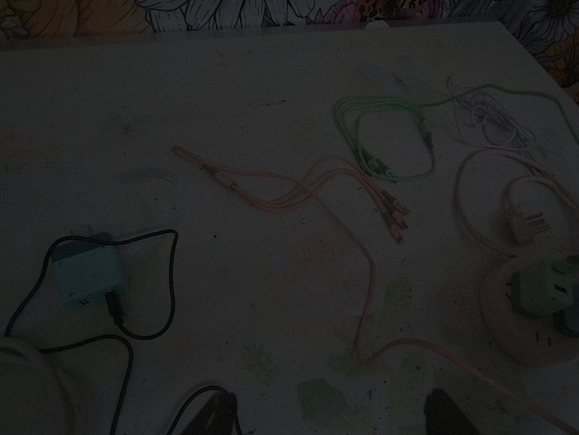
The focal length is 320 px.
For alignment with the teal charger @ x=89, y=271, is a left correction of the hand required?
yes

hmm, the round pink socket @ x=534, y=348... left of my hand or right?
right

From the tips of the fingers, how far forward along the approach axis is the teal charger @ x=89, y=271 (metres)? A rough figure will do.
0.15

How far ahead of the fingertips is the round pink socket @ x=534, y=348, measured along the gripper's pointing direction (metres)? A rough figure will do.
0.16

